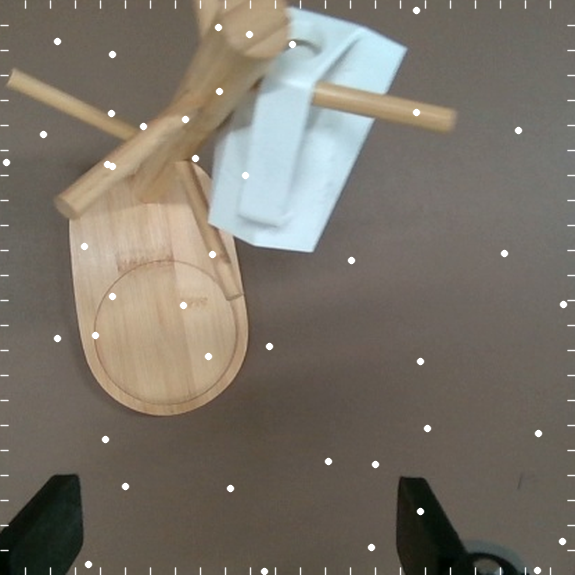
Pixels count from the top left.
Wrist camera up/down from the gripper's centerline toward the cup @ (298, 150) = up
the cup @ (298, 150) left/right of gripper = right
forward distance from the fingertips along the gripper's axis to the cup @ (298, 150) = 3 inches
